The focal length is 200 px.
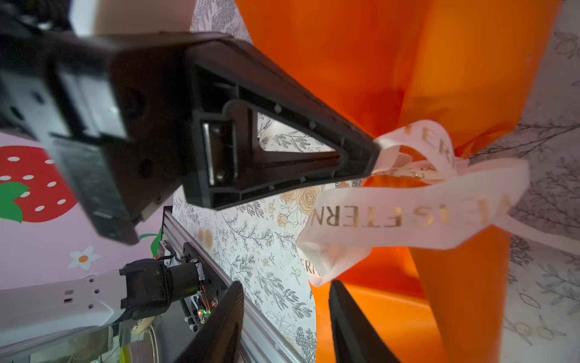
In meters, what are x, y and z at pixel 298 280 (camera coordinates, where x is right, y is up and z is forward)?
(0.015, -0.123, 0.258)

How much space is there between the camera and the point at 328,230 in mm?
95

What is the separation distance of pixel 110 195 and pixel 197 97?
4.0 cm

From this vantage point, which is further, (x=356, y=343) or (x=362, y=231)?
(x=362, y=231)

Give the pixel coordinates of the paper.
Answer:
(376, 63)

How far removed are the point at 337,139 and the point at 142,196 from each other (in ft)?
0.251

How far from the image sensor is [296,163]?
10.1cm

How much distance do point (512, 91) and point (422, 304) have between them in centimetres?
11.6

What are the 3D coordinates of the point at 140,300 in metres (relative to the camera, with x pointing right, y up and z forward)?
(-0.238, -0.190, 0.332)

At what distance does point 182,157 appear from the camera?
8.5 cm

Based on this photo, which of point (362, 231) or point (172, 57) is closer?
point (172, 57)

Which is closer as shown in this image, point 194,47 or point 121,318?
point 194,47

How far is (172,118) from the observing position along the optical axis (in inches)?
2.68

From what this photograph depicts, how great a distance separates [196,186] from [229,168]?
0.054 ft

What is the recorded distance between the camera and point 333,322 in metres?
0.087

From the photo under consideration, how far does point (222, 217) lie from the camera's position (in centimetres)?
40.0

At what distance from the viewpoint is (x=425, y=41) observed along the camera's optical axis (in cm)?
10.8

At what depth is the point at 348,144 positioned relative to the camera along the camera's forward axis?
0.279 feet
